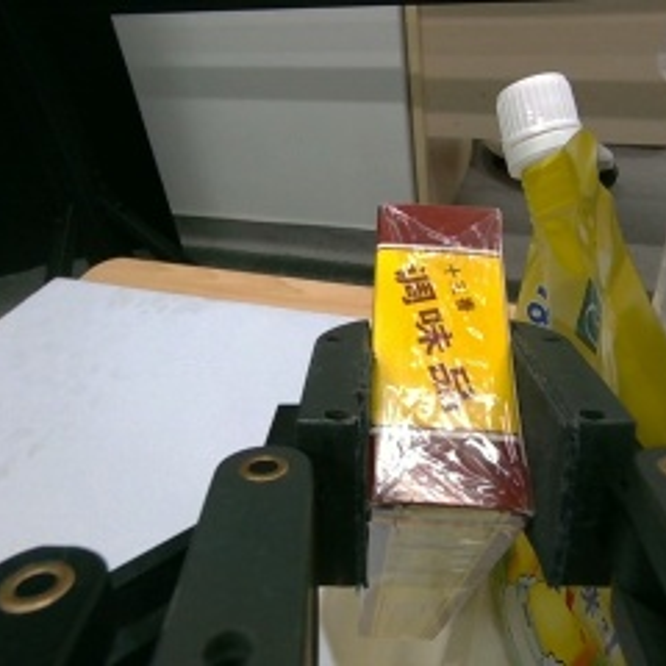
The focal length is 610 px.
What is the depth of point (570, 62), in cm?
121.0
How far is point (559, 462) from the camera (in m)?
0.08
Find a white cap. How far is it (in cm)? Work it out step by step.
Pixel: (534, 104)
Endpoints: (524, 78), (547, 153)
Size in the image = √((547 − 524)² + (153 − 78)²) = 78 px
True size ≈ 2.0 cm
Distance = focal length × true size / size in the image = 610 × 2.0 / 78 = 15.6 cm
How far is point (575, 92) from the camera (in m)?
1.24
